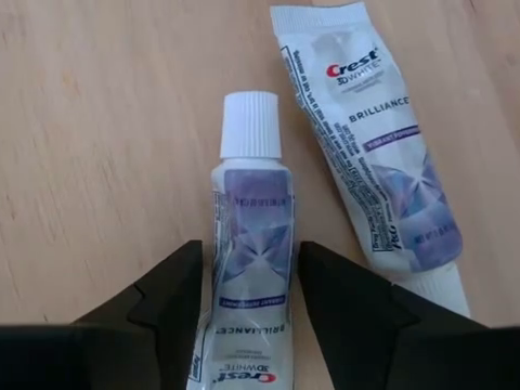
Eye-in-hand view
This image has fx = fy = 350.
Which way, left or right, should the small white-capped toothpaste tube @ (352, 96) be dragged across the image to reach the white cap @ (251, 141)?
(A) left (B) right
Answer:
A
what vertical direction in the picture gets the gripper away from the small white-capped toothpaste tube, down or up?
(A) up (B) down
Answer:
B
